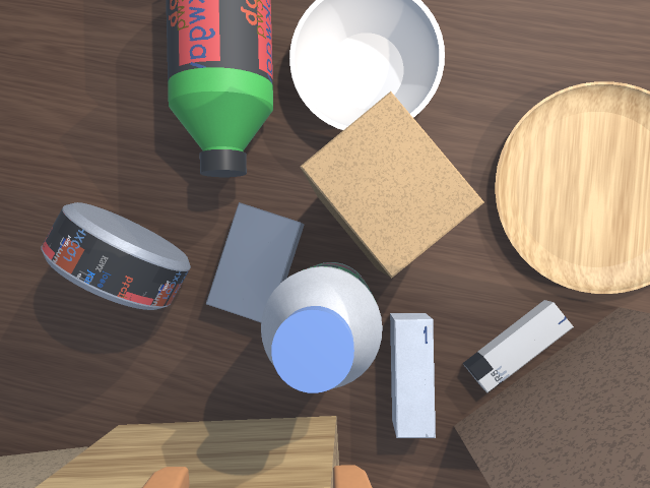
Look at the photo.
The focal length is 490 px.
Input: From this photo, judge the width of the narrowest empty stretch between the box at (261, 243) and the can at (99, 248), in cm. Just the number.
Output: 1.7
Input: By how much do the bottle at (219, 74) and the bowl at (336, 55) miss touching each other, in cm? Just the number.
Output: 1.2
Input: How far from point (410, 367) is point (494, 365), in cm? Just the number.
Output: 6.0
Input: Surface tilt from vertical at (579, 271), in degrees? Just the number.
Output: 68
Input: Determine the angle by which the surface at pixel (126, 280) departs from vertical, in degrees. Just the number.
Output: 54
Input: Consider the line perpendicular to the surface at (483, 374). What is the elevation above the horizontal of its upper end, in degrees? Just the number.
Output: 90
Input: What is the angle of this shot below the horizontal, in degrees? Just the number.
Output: 87
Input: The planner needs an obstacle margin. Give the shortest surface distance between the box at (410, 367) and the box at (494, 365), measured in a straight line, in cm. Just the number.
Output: 2.5
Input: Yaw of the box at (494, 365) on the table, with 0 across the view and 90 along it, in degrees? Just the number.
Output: 38
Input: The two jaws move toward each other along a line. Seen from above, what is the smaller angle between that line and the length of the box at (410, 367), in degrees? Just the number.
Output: 89
